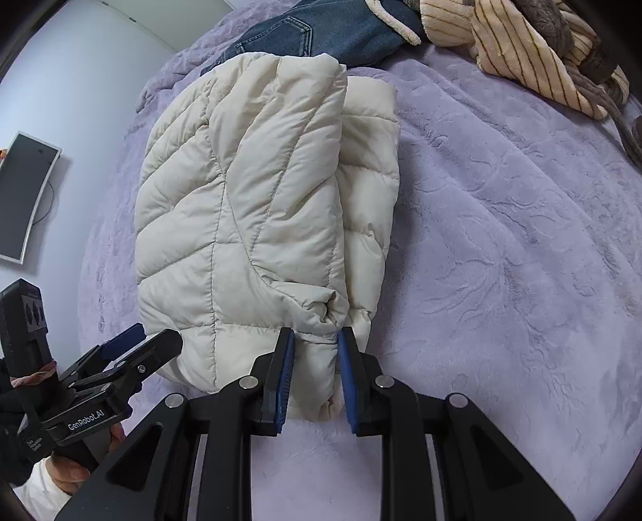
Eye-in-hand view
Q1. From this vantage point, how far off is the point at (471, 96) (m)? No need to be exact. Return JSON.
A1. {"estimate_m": 0.18}

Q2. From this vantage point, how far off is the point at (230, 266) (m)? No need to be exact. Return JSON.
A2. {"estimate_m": 0.12}

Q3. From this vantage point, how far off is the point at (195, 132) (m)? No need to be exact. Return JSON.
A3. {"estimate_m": 0.14}

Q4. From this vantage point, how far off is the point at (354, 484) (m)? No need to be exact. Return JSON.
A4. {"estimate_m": 0.15}

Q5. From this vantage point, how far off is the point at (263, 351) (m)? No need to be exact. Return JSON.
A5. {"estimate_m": 0.11}

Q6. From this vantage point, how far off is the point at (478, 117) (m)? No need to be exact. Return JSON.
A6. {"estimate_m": 0.17}

